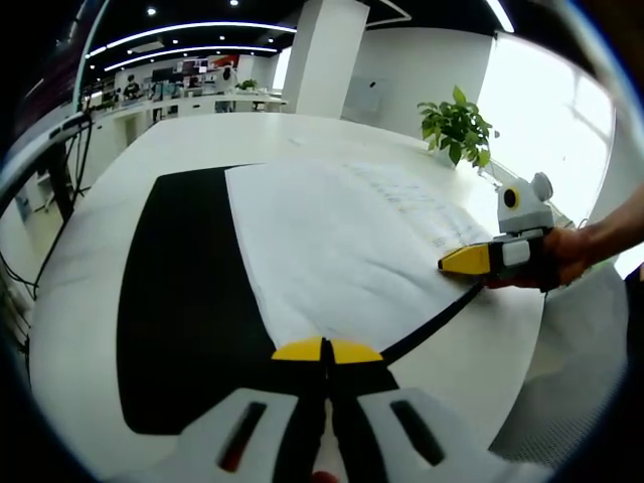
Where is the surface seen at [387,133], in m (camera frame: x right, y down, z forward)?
(0.371, -0.632, 1.085)

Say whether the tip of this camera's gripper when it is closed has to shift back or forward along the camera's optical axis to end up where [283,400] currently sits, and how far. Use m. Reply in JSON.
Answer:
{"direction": "back", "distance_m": 0.061}

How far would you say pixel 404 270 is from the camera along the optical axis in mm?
181

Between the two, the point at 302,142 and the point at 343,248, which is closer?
the point at 343,248

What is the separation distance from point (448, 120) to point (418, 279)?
860 mm

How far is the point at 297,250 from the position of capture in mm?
178

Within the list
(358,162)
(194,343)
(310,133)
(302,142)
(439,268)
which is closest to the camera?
(194,343)

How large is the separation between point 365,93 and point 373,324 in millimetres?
3624

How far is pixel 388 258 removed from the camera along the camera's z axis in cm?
19.0

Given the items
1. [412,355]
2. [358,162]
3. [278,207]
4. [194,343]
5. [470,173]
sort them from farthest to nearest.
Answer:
[470,173] > [358,162] > [278,207] > [412,355] > [194,343]

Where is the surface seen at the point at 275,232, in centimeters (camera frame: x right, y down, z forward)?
(-4.5, -0.8, 19.0)

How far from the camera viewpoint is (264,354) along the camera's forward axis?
108mm

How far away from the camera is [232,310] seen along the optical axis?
125mm

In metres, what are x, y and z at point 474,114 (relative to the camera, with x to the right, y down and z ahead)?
(0.666, -0.565, 0.635)

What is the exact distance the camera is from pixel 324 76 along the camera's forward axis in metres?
2.198

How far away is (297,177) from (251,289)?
194mm

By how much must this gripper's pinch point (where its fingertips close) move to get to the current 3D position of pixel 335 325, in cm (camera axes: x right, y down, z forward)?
(0.4, -0.4, 1.5)

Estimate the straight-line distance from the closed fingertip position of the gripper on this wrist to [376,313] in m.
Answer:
0.044

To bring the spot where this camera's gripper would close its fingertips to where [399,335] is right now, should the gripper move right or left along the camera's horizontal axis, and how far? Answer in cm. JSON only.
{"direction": "right", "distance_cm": 4.9}

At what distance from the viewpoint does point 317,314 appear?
0.135m

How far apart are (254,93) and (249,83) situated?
28.81 inches

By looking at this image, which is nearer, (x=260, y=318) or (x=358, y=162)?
(x=260, y=318)

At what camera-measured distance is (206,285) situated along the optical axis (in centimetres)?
13.3

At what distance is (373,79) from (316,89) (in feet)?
3.430

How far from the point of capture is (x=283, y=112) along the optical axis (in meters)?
2.637

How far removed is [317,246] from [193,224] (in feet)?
0.402

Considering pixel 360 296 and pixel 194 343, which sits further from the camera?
pixel 360 296
